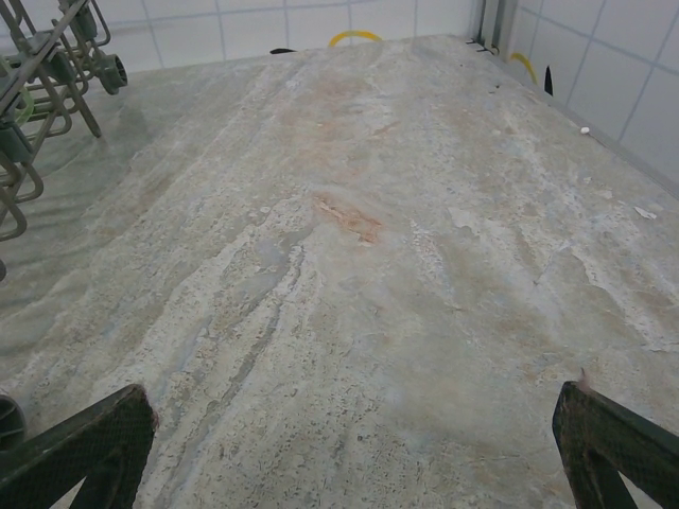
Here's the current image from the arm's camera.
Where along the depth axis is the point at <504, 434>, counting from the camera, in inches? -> 5.6 inches
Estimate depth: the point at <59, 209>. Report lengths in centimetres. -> 25.4 centimetres
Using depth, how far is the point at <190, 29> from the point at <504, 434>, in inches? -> 19.3 inches
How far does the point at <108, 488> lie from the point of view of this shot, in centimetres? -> 8.1 centimetres
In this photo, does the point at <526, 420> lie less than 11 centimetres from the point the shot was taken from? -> no
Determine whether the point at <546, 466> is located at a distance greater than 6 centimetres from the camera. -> yes
